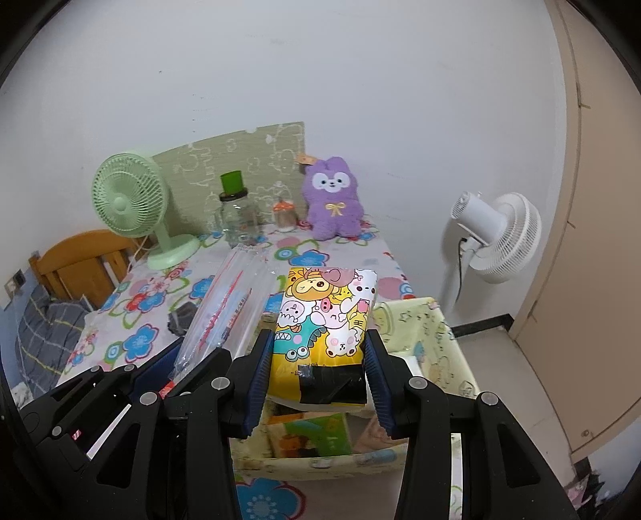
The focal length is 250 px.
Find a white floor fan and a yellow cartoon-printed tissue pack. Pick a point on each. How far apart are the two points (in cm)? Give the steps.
White floor fan: pixel (504, 230), depth ≈ 53.0 cm
Yellow cartoon-printed tissue pack: pixel (321, 324), depth ≈ 11.4 cm
Offset across the image ≈ 52.9 cm
Depth offset = 53.0 - 11.4 = 41.6 cm
Distance = sqrt(offset across the image^2 + depth offset^2) = sqrt(52.9^2 + 41.6^2) = 67.3 cm
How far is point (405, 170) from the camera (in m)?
0.64
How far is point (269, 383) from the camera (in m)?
0.10
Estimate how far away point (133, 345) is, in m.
0.34
